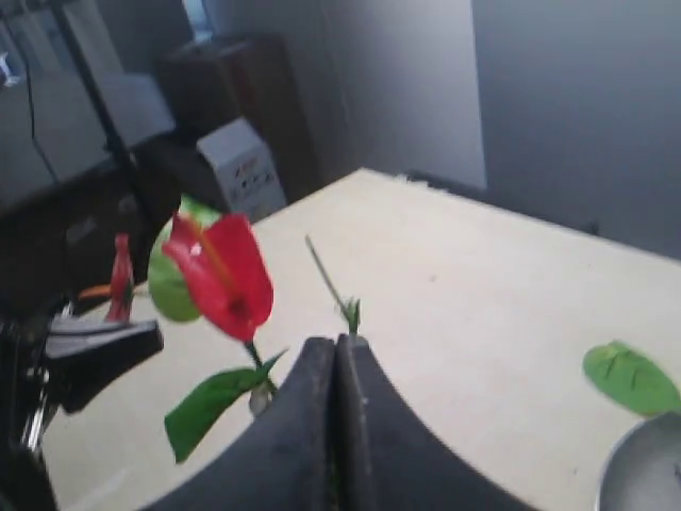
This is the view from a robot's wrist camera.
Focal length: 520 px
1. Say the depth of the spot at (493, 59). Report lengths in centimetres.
Roughly 118.4cm.
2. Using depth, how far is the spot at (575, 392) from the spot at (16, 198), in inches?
Roughly 72.0in in a straight line.
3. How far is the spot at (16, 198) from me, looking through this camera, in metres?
Depth: 1.772m.
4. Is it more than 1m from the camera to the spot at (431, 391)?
nope
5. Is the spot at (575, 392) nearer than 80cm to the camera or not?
yep
